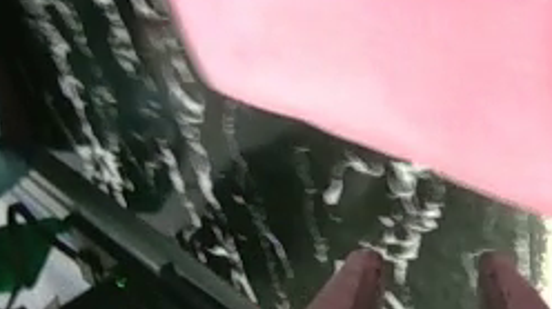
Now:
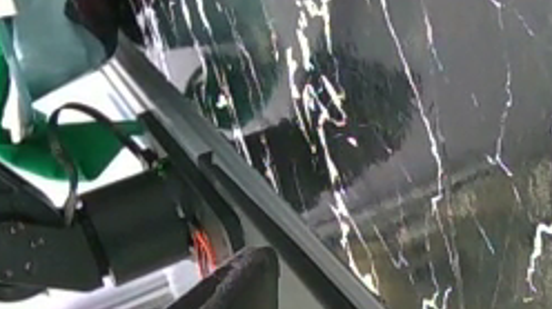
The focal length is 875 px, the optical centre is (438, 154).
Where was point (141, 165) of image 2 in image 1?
[81, 268]
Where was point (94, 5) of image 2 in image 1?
[18, 130]
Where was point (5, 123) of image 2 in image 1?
out of view
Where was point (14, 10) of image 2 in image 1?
out of view
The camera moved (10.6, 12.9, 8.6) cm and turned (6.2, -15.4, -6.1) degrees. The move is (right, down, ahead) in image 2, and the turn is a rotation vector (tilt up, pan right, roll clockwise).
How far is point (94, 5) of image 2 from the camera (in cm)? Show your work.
In image 1: (18, 130)
Lens distortion: small
With the camera's turn undone = (18, 130) rotated by (-6.2, 15.4, 6.1) degrees = (279, 194)
Disparity in y = 194 - 5 = 189 px
Pixels from centre = 194 - 154 = 40 px
Depth = (focal length * move down - pixels from centre * move ahead) / disparity = (875 * 12.9 - 40 * 8.6) / 189 = (11287.5 - 344) / 189 = 10943.5 / 189 = 57.9 cm
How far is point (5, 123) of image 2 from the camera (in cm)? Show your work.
In image 1: out of view, so can't triangulate
Depth by eye ~ 58.0 cm
